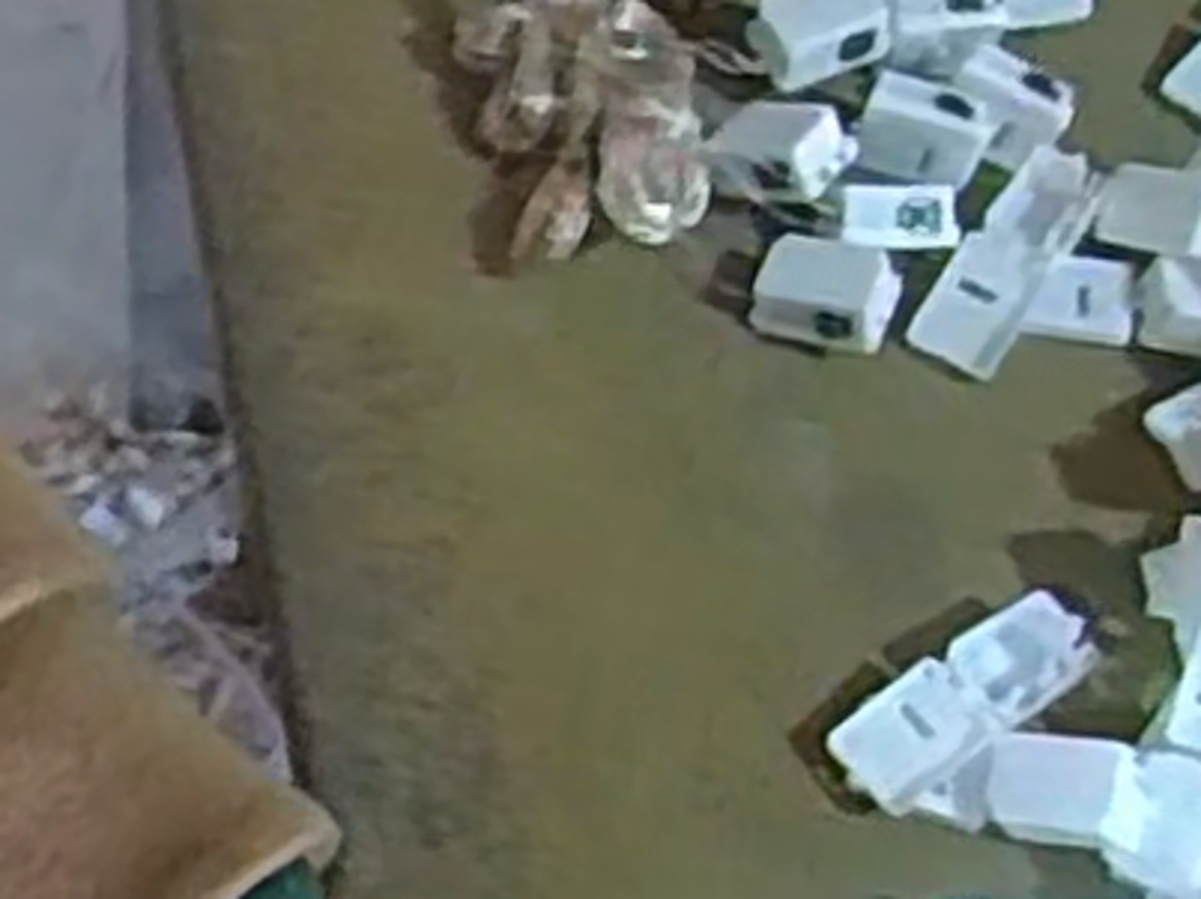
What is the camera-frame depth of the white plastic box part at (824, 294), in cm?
42.1
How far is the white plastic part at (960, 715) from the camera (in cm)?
38.6
